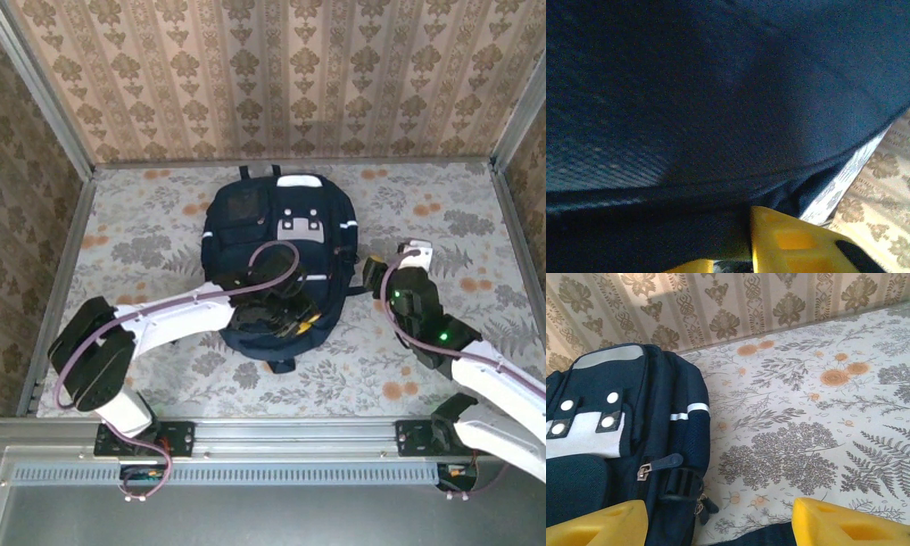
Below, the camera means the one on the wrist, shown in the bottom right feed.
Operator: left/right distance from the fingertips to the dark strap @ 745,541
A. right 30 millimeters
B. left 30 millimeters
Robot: A
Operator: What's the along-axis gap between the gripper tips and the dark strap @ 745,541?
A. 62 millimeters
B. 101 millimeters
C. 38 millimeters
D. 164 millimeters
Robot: B
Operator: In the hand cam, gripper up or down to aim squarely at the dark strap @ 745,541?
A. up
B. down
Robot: B
